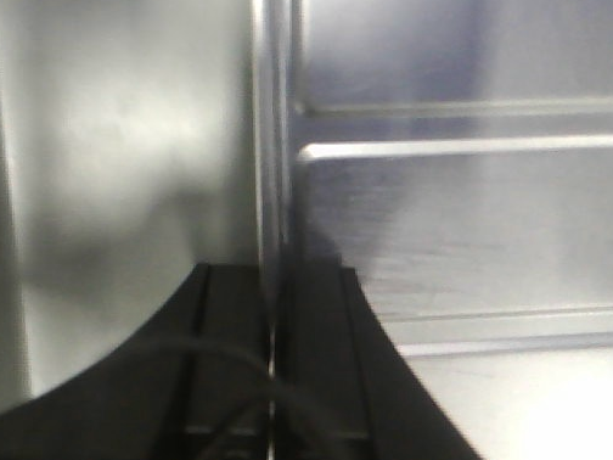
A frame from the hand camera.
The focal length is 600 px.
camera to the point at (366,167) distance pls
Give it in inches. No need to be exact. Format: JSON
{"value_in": 5}

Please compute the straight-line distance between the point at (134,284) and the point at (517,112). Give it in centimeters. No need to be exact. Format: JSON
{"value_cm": 8}

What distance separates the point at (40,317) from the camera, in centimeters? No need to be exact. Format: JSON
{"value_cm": 12}

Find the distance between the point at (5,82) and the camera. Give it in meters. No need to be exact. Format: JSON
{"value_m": 0.11}

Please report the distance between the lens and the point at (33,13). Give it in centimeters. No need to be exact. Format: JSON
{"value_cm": 11}

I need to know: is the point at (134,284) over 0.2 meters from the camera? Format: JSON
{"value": false}

